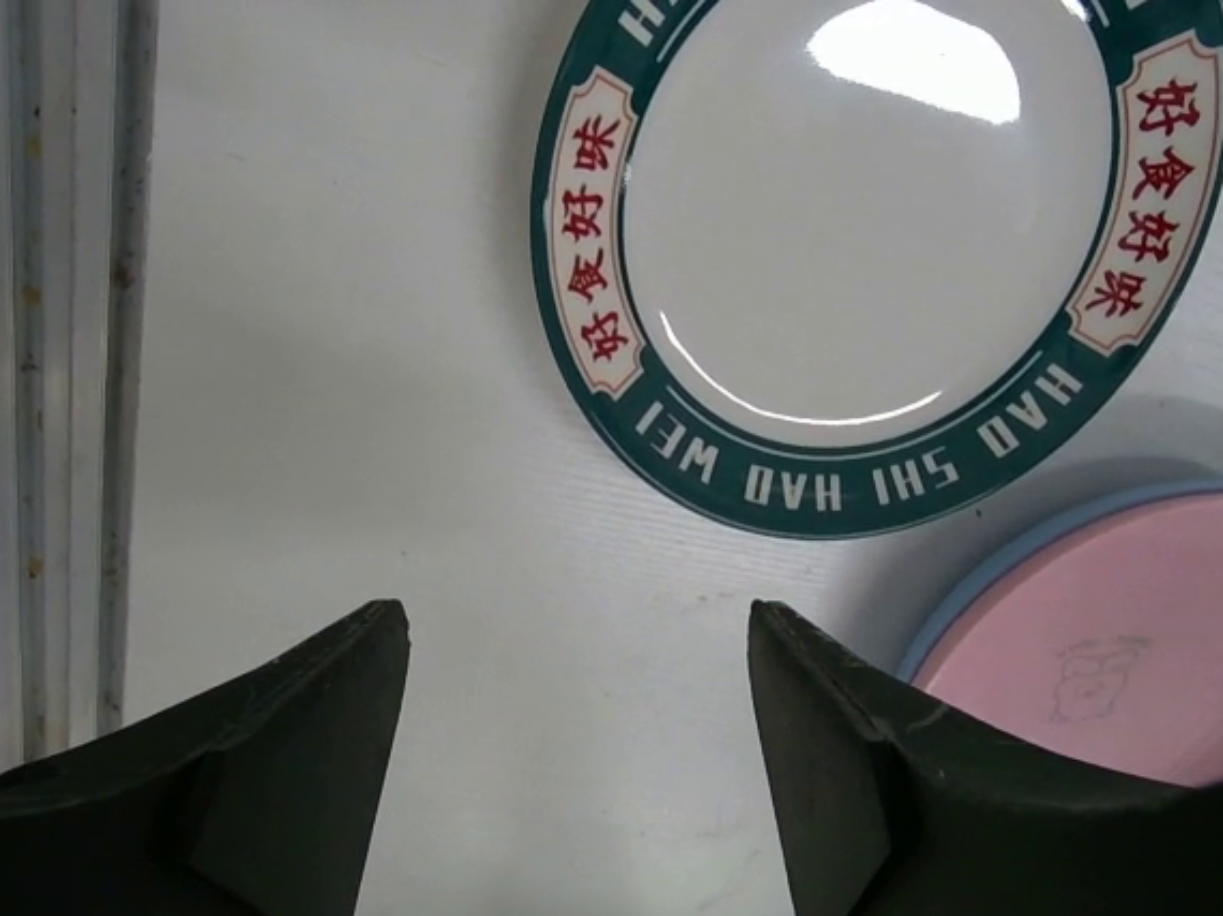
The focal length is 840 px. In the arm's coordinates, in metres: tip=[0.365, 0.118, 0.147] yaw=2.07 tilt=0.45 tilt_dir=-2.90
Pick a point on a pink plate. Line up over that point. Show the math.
Pink plate: pixel (1125, 653)
Going straight down, the gripper lands at: (535, 395)
Error right in the image ≈ 0.234 m
Error up in the image ≈ -0.118 m
Image right, in the arm's axes = (cos(yaw), sin(yaw)) = (cos(2.07), sin(2.07)) = (-0.479, 0.878)
Image up, in the arm's axes = (-sin(yaw), cos(yaw)) = (-0.878, -0.479)
Move = error right × image right + error up × image up = 0.234 × (-0.479, 0.878) + (-0.118) × (-0.878, -0.479) = (-0.008, 0.262) m
Target = tip + move = (0.365, 0.118) + (-0.008, 0.262) = (0.357, 0.380) m
Distance to move = √((-0.008)² + 0.262²) = 0.262 m
Lined up before the move (within 0.02 m)? 0.262 ≥ 0.02, so no
